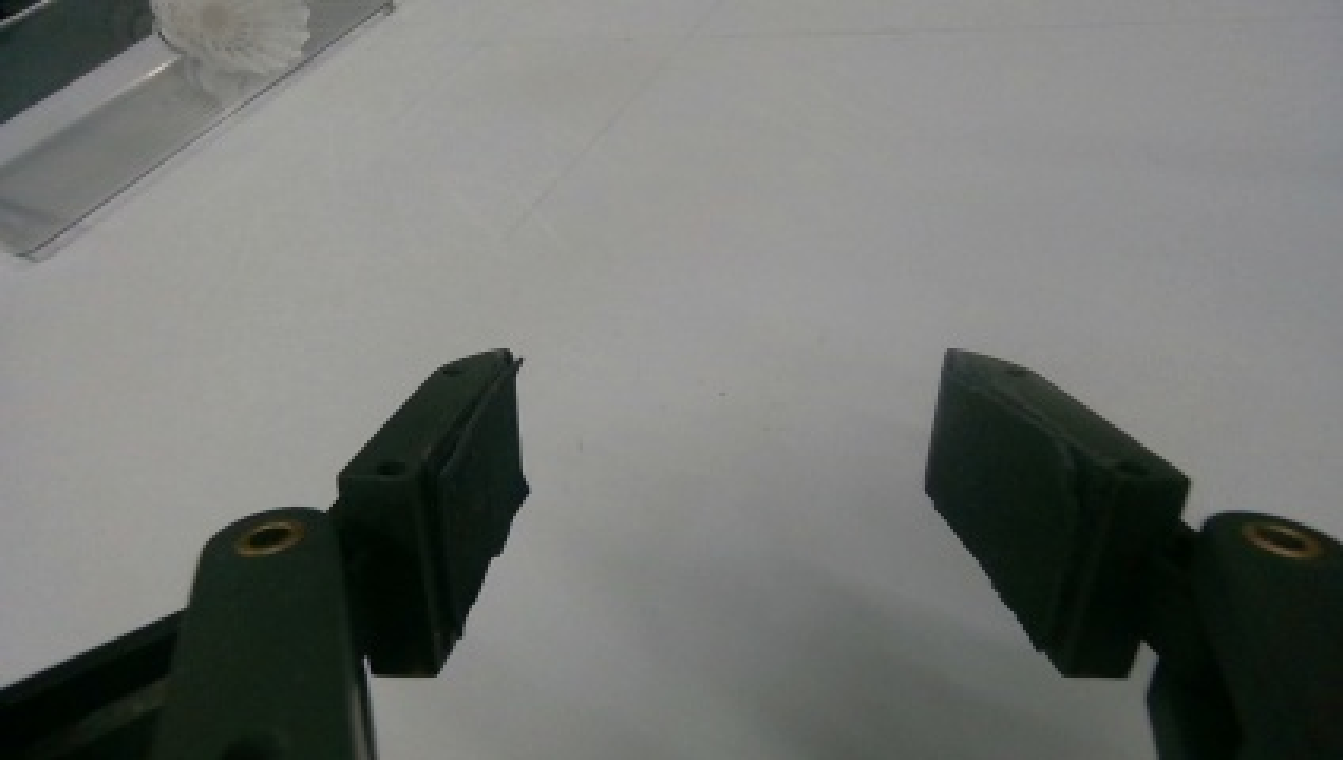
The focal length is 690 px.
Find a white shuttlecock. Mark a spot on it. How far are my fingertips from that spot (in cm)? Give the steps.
Where the fingertips would meet: pixel (724, 420), depth: about 11.2 cm
White shuttlecock: pixel (245, 36), depth: about 40.6 cm
Forward = object depth - fingertip depth = 40.6 - 11.2 = 29.4 cm
Right of the fingertips: about -26.1 cm
Down from the fingertips: about -21.1 cm
Straight-line distance = sqrt(forward^2 + right^2 + down^2) = sqrt(29.4^2 + (-26.1)^2 + (-21.1)^2) = 44.6 cm
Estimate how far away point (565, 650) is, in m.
0.129
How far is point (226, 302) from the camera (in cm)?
24.5
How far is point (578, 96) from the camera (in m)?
0.283
